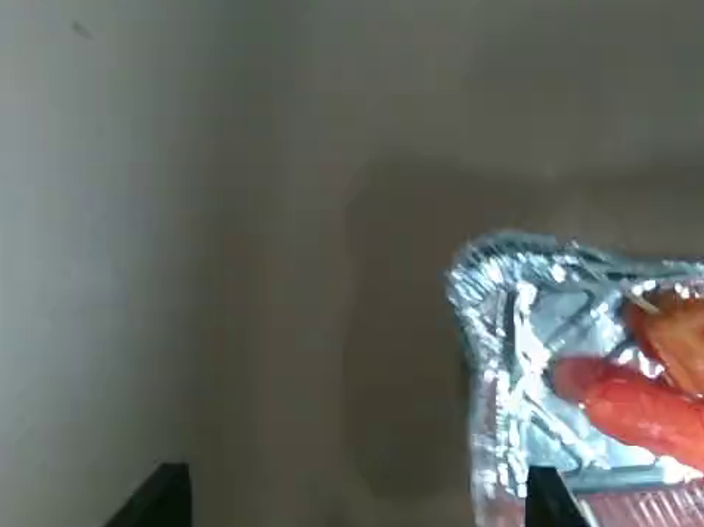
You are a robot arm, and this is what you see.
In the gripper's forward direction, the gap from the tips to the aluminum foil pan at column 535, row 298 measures 9.1cm.
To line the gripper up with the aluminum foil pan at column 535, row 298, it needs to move 6.7cm right.
